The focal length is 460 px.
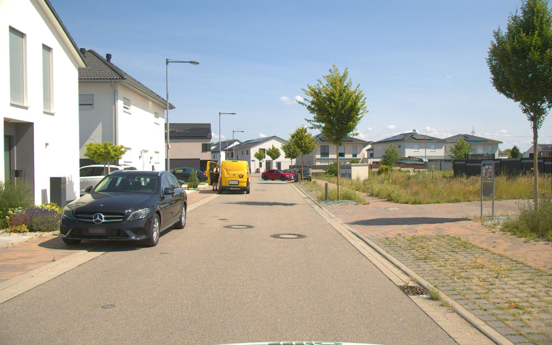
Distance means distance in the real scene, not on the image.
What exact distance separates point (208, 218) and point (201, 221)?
2.68 ft

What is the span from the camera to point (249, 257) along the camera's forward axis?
26.8 feet

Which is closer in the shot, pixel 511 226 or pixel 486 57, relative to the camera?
pixel 511 226

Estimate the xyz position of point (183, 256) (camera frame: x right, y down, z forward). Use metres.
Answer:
(-1.71, 1.46, 8.23)

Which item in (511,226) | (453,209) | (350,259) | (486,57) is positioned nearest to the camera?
(350,259)

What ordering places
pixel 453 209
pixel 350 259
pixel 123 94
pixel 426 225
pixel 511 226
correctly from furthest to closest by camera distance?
pixel 123 94, pixel 453 209, pixel 426 225, pixel 511 226, pixel 350 259

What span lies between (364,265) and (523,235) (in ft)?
14.2

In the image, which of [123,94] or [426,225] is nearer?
[426,225]

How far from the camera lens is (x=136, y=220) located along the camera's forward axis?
8.78 meters

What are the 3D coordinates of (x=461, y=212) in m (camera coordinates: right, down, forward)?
(5.89, 1.33, 15.06)

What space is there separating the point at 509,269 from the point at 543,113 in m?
7.81

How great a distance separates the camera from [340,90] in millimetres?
20415

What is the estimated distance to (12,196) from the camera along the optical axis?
11.8 meters

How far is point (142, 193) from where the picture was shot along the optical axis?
9765 mm

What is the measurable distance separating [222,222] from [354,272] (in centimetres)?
694

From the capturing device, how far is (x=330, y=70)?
20539mm

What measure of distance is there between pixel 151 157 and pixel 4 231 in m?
20.6

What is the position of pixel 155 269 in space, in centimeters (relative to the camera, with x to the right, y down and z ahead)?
(-192, 145, 709)

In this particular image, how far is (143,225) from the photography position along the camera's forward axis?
28.6ft

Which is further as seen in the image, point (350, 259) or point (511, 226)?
point (511, 226)

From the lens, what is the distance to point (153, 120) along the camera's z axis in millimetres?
31983

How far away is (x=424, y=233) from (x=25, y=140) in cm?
1306

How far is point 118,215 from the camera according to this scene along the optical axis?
865 centimetres
